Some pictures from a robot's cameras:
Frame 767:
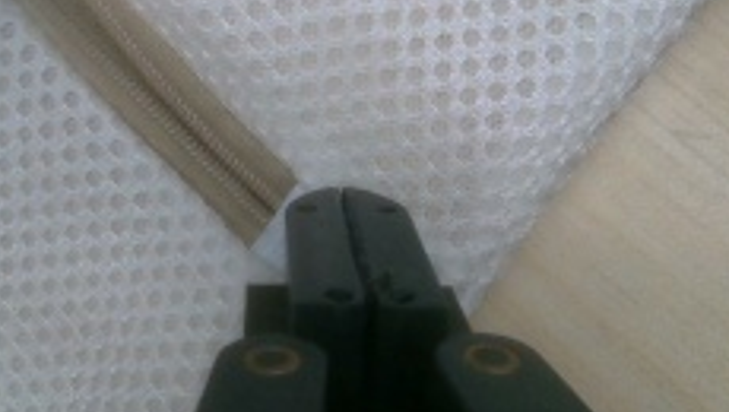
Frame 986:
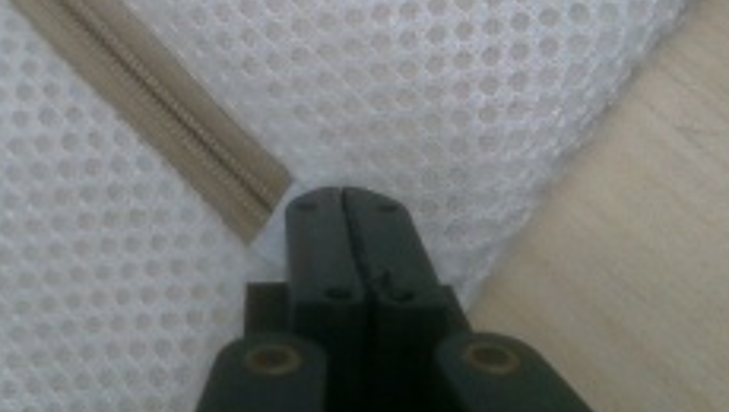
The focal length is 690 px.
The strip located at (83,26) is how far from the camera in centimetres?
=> 11.5
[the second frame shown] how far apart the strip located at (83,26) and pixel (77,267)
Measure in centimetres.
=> 4.2
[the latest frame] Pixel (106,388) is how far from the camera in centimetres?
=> 10.0
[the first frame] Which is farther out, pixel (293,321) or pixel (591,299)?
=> pixel (591,299)
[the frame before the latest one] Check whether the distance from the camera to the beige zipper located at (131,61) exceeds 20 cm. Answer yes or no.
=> no
